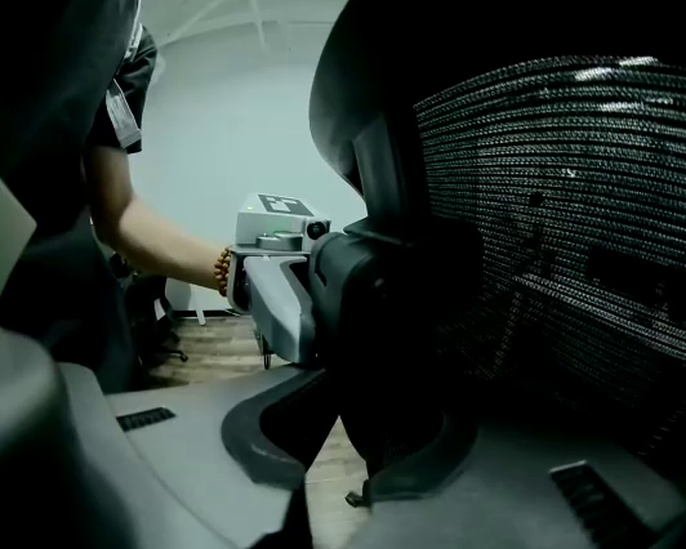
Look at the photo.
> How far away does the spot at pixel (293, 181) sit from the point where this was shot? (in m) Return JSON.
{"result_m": 1.85}
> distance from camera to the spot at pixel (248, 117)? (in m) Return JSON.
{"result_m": 1.55}
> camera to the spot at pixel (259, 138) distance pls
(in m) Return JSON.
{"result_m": 1.65}
